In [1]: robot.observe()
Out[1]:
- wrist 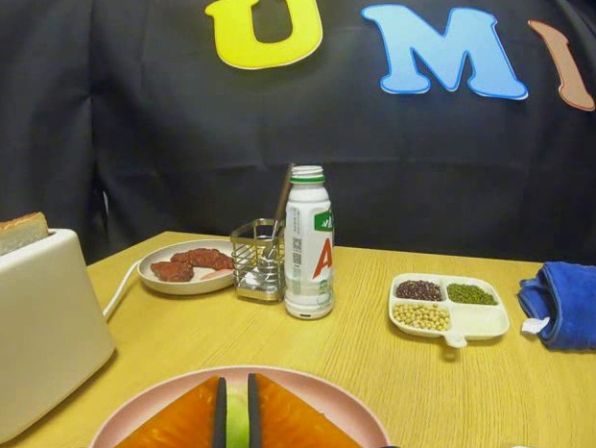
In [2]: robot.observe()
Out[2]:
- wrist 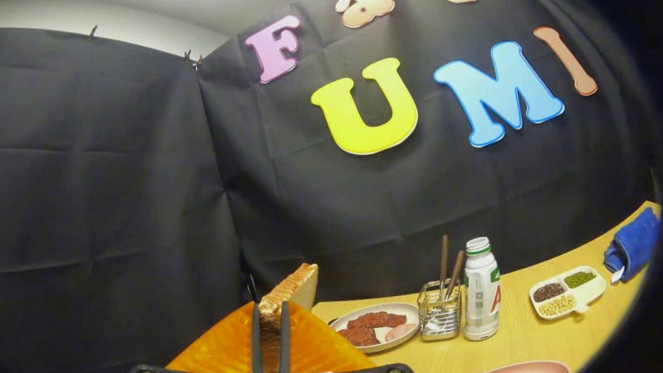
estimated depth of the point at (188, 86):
89 centimetres
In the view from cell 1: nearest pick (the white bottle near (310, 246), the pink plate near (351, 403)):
the pink plate
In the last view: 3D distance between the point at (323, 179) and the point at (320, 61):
47 centimetres
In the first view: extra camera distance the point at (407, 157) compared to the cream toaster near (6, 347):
47 centimetres
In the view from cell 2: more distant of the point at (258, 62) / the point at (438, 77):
the point at (258, 62)
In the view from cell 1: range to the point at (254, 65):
63 centimetres
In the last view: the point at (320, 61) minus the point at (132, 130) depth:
17 centimetres
